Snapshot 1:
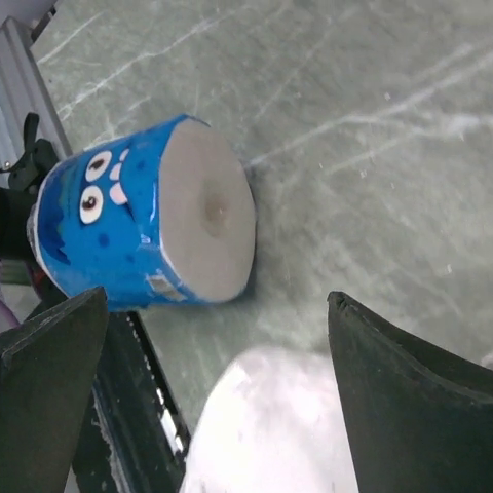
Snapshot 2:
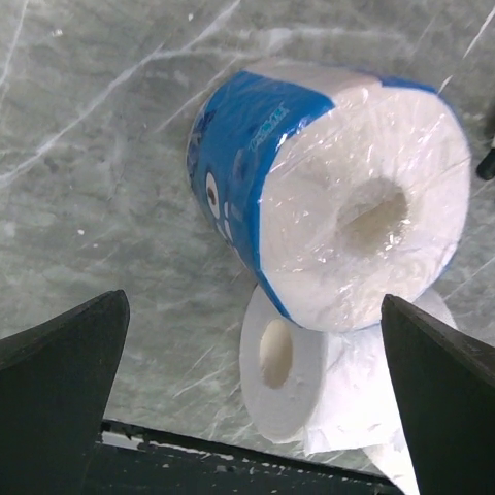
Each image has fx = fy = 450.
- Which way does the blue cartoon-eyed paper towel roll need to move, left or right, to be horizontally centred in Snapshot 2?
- left
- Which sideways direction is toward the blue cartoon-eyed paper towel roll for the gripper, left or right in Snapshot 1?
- left
